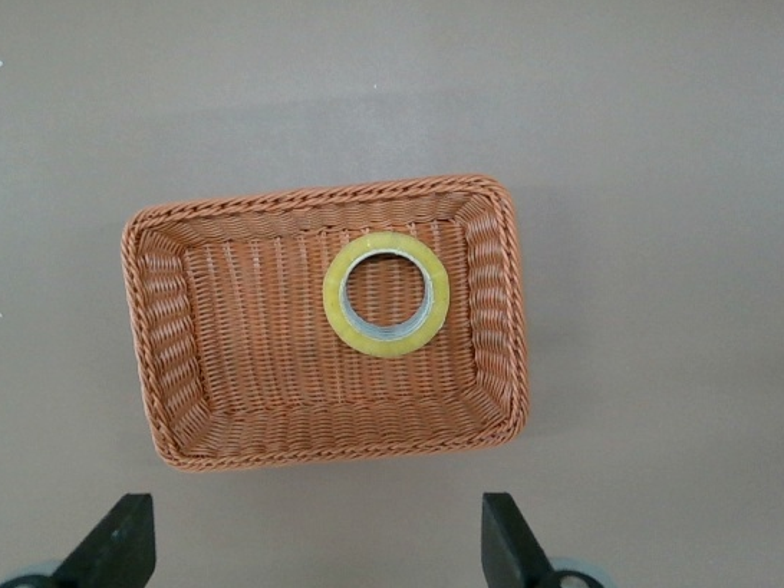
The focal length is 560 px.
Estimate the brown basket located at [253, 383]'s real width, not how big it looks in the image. Roughly 9.5 in.
